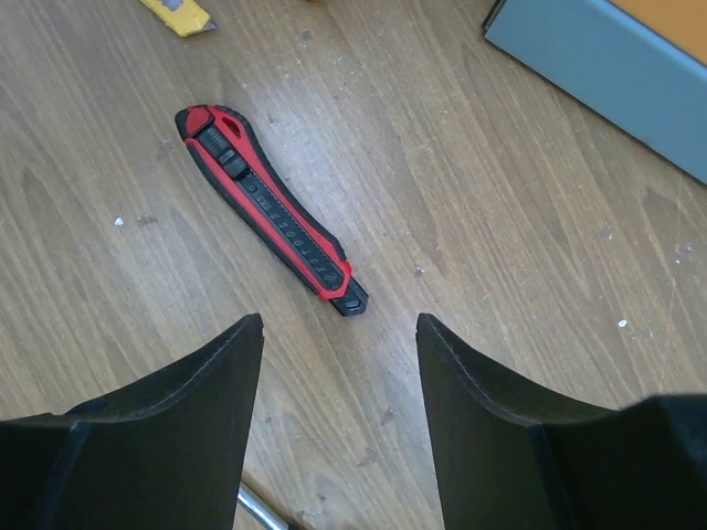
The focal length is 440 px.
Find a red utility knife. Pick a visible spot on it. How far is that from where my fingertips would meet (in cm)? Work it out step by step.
Where the fingertips would meet: pixel (338, 324), depth ≈ 14.9 cm
Red utility knife: pixel (271, 210), depth ≈ 25.8 cm
Ahead = object depth - fingertip depth = 25.8 - 14.9 = 10.9 cm
Right of the fingertips ≈ -4.5 cm
Down from the fingertips ≈ -5.4 cm
Straight-line distance = sqrt(ahead^2 + right^2 + down^2) = sqrt(10.9^2 + (-4.5)^2 + (-5.4)^2) = 13.0 cm
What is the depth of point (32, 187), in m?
0.264
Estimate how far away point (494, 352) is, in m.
0.278
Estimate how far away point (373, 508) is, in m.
0.270
